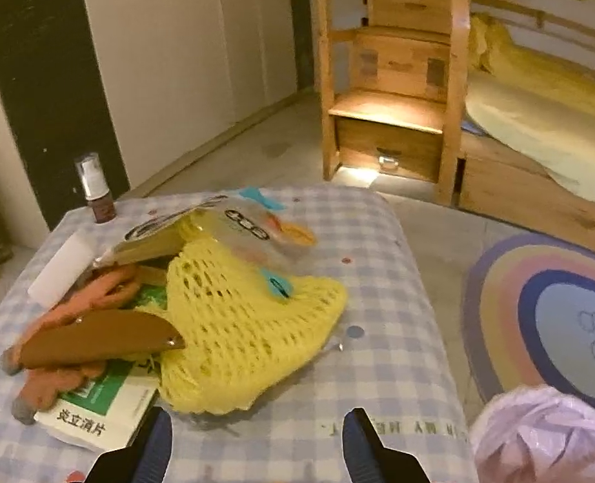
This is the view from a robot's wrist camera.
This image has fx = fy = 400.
At which pixel can you see a green-and-white box, and how far away, in cm?
Answer: (102, 410), 23.3cm
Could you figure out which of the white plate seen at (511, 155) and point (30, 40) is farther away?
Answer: I don't see a white plate.
Find a bunk bed. Give the pixel, then the depth in cm.
Answer: (573, 126), 118.0cm
Tell me how far into the scene the pink bag sits, measured from the camera.
Answer: Looks like 41.3cm.
Does point (90, 91) sit beyond the 300cm mark from the camera? (Y/N)
Answer: N
how much further back is point (437, 60) compared to point (459, 236)
Answer: My estimate is 21.9cm.
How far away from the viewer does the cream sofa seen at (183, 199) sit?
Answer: I can't find the cream sofa in this picture.
